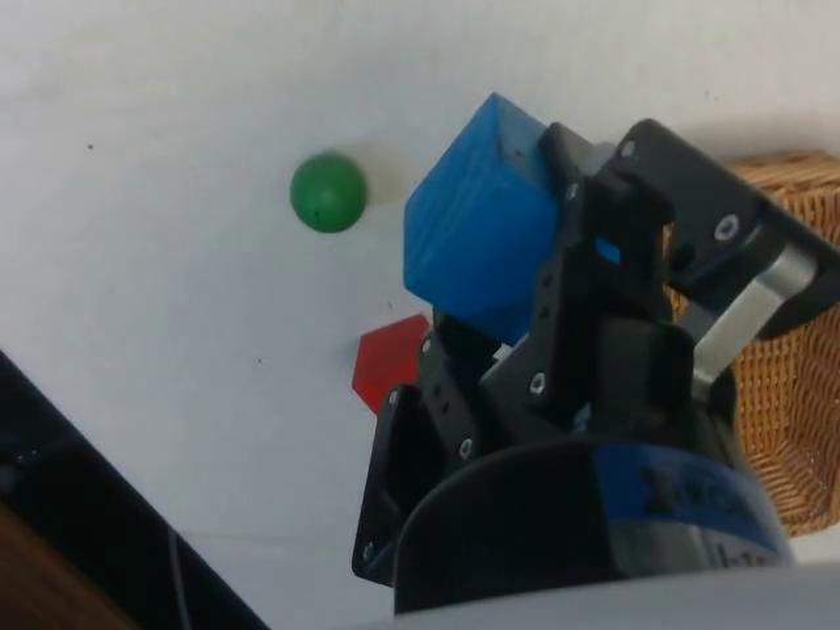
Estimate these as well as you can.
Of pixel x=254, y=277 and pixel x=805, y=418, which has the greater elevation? pixel x=805, y=418
